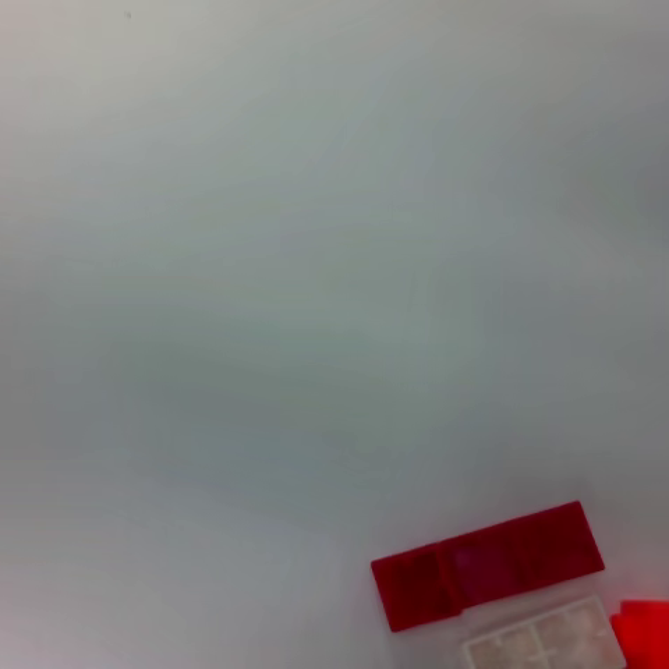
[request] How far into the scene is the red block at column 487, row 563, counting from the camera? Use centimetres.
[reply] Roughly 18.9cm
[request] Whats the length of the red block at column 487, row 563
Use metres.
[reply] Roughly 0.050m
